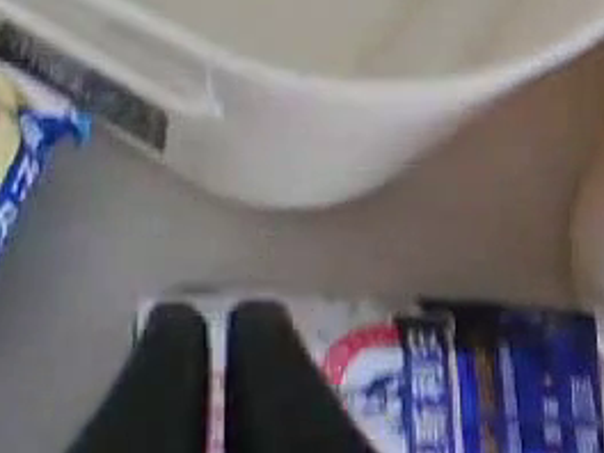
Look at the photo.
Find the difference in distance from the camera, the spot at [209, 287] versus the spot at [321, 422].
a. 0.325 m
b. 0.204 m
b.

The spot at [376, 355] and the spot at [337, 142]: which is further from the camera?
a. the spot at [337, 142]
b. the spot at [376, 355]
b.

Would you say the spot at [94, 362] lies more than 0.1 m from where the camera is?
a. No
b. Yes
b.

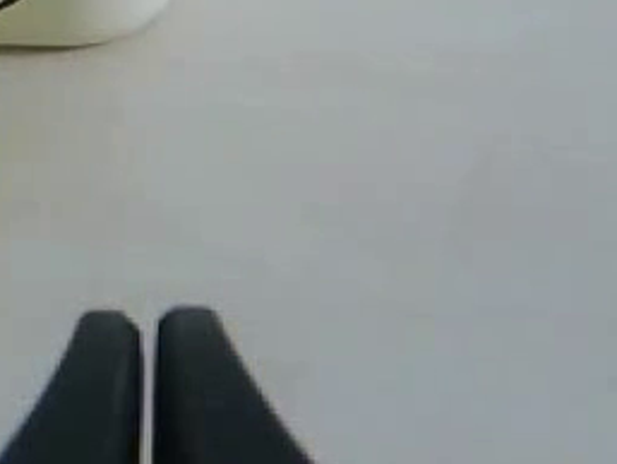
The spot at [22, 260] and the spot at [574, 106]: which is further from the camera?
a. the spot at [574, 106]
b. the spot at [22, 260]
a.

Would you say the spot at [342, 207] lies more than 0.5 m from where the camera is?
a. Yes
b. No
b.

